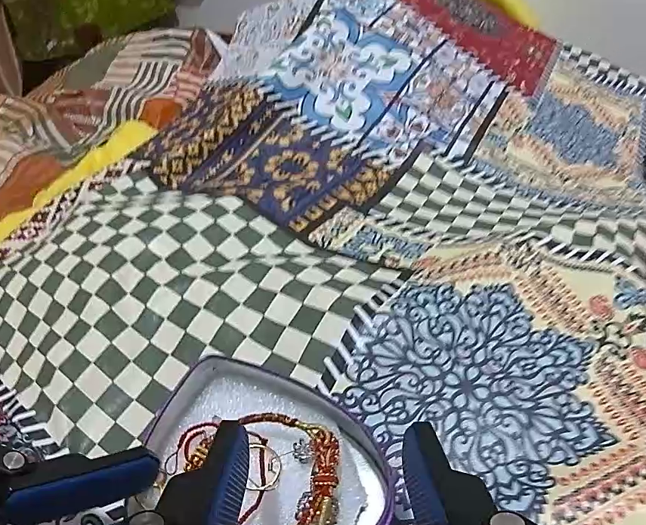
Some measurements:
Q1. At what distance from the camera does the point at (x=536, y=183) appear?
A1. About 0.38 m

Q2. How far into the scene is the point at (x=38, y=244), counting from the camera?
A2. About 0.28 m

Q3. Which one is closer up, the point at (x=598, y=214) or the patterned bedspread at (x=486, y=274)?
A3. The patterned bedspread at (x=486, y=274)

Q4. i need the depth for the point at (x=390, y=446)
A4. About 0.19 m

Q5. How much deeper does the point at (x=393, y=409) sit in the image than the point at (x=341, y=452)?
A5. About 0.04 m

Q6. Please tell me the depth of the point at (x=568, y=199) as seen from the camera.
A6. About 0.35 m

